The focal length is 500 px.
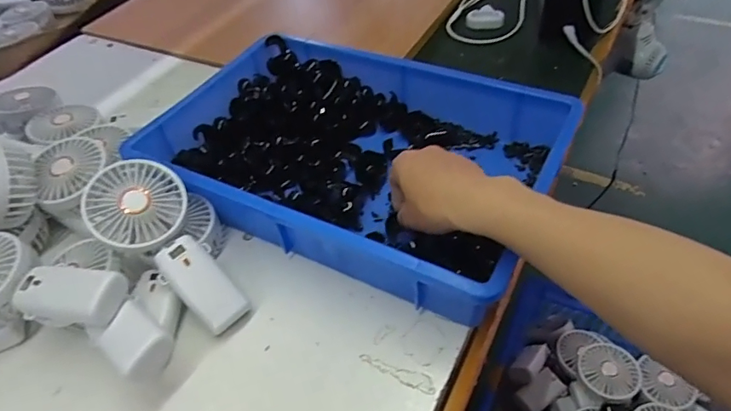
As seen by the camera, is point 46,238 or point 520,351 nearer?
point 46,238

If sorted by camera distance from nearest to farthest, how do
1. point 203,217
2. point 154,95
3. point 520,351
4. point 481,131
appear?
1. point 203,217
2. point 481,131
3. point 154,95
4. point 520,351

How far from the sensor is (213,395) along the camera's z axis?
42.5 cm

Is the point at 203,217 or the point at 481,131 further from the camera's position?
the point at 481,131

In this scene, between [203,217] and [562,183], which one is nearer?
[203,217]

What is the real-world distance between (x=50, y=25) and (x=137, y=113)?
47.9cm

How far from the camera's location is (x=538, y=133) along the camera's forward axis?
1.917 feet

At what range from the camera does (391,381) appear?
417mm

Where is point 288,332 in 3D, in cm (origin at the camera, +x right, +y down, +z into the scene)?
(-7.1, 11.8, 46.0)

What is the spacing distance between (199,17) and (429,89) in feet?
2.174

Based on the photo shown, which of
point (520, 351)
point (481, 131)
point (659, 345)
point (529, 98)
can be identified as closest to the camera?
point (659, 345)

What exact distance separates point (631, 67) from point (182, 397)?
110.7 centimetres

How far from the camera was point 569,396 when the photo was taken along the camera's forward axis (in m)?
0.803

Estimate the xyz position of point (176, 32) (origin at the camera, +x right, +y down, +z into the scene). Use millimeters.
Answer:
(-386, -353, 1025)

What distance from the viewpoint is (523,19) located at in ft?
2.875

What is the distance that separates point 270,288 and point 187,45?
676mm

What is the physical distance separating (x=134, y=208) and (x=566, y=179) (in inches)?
63.57

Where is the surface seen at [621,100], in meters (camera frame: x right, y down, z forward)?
(0.777, -0.318, 1.507)

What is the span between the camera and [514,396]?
798mm

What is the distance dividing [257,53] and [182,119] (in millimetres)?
155

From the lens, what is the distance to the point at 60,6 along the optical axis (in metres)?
1.062

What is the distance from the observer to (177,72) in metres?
0.831

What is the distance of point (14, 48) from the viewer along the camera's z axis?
90.3 centimetres
